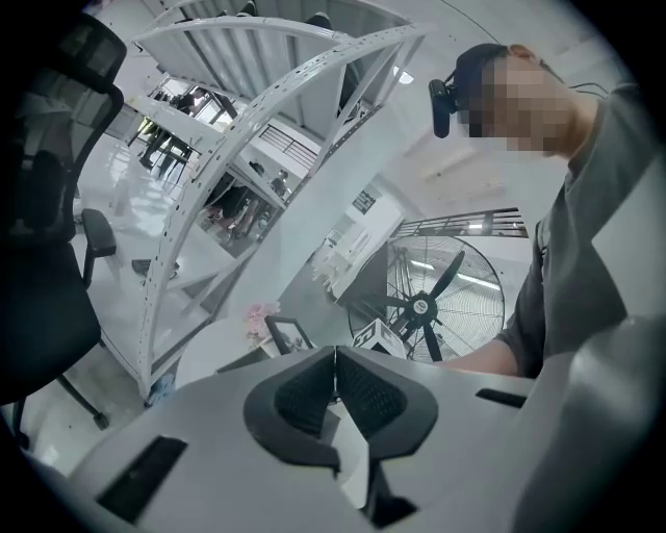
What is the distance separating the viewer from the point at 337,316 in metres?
2.748

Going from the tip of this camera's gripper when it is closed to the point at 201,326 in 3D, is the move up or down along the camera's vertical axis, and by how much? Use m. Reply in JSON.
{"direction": "down", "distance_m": 0.298}

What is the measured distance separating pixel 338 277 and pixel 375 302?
2275mm

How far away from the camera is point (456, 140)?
9.221 ft

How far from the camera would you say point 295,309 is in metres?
2.898

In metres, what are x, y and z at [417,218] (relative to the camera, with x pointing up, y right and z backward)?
(1.383, 2.456, -4.092)

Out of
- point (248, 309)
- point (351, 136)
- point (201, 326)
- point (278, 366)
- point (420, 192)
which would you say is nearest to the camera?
point (278, 366)

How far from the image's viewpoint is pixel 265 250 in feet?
2.199

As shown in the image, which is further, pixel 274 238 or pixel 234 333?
pixel 274 238

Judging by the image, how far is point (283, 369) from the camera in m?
0.072

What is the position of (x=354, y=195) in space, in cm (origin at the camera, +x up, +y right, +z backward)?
(32.0, 9.9, -66.9)

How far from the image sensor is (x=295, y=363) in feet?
0.259

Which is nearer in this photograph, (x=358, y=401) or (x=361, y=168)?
(x=358, y=401)

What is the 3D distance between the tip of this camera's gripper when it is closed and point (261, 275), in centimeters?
66.9

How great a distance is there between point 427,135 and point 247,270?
18.555ft

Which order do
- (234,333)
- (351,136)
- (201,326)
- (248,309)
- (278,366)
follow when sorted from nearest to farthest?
1. (278,366)
2. (234,333)
3. (248,309)
4. (351,136)
5. (201,326)

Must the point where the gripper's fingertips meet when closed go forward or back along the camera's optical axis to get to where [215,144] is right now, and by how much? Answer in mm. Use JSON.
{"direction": "forward", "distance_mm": 88}

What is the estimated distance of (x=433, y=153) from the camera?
3.439 metres

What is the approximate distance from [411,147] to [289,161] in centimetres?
378.2

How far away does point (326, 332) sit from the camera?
2687 mm

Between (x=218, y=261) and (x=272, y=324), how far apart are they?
1.763ft

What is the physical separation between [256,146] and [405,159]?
474.8cm

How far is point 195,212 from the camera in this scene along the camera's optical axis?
233 millimetres

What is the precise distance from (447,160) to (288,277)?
16.667 ft

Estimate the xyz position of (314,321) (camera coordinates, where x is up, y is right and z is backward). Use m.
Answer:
(-1.006, -0.319, -2.764)

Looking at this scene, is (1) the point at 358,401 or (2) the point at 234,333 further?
(2) the point at 234,333

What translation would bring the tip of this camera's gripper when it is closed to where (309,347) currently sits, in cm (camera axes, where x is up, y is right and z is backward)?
(-15.7, -6.7, -26.9)
